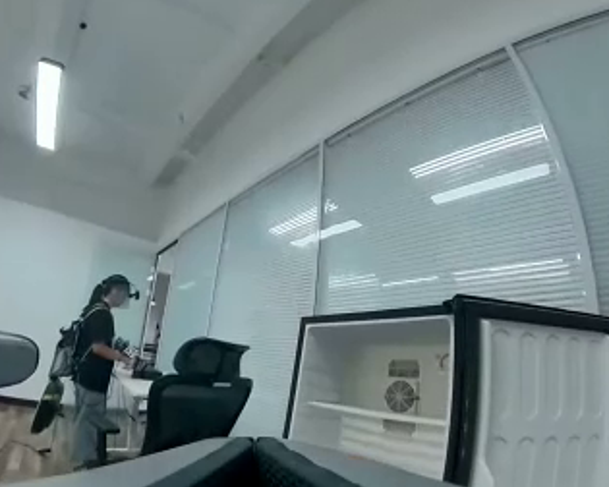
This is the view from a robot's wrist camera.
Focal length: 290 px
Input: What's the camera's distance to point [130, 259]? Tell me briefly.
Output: I'd estimate 3.62 m.
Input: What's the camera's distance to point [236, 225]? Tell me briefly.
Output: I'd estimate 2.34 m.
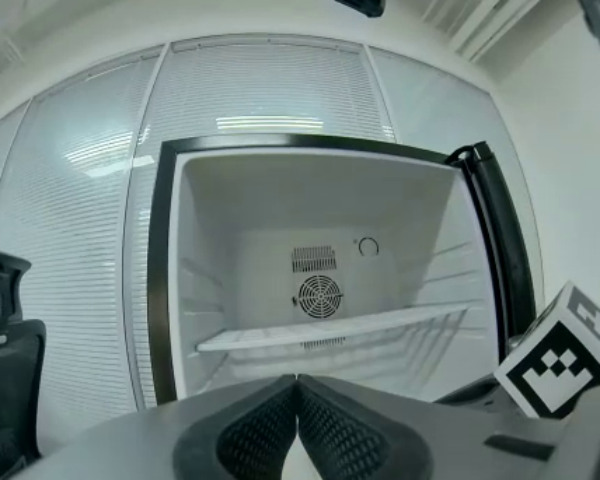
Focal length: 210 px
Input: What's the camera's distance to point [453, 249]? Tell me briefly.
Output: I'd estimate 0.28 m.
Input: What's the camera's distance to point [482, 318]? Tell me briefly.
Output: I'd estimate 0.22 m.
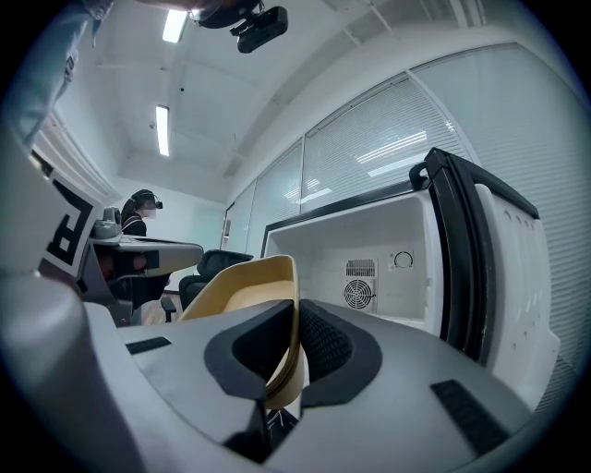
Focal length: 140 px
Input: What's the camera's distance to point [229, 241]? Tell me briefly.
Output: I'd estimate 2.73 m.
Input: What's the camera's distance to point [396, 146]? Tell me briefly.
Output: I'd estimate 0.59 m.
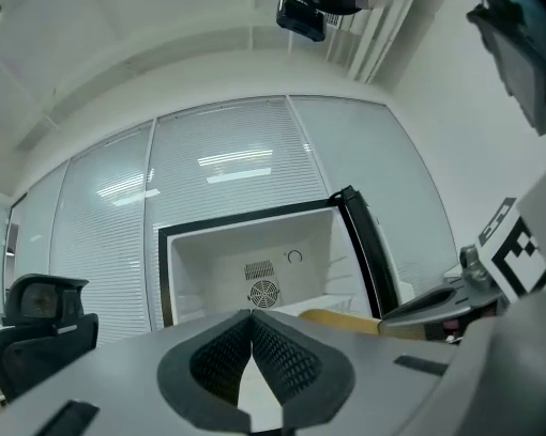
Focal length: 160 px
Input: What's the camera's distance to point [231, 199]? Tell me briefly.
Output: I'd estimate 0.87 m.
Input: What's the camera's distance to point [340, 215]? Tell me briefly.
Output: I'd estimate 0.36 m.
